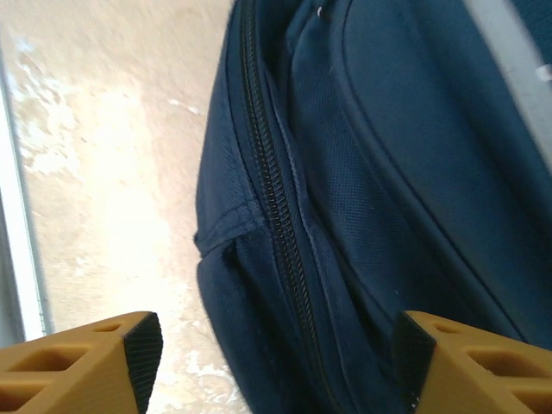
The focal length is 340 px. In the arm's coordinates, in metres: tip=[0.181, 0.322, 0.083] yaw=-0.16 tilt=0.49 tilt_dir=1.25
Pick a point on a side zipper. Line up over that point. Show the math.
Side zipper: at (274, 216)
Going straight down, the gripper lands at: (273, 303)
Error right in the picture ≈ 0.000 m
Error up in the picture ≈ 0.032 m
Picture right, in the arm's axes = (cos(yaw), sin(yaw)) = (cos(-0.16), sin(-0.16)) = (0.987, -0.159)
Picture up, in the arm's axes = (-sin(yaw), cos(yaw)) = (0.159, 0.987)
Move = error right · picture right + error up · picture up = 0.000 · (0.987, -0.159) + 0.032 · (0.159, 0.987) = (0.005, 0.032) m
Target = tip + move = (0.181, 0.322) + (0.005, 0.032) = (0.186, 0.354) m
Length of the move = √(0.005² + 0.032²) = 0.032 m
Lined up already (within 0.02 m)? 0.032 ≥ 0.02, so no
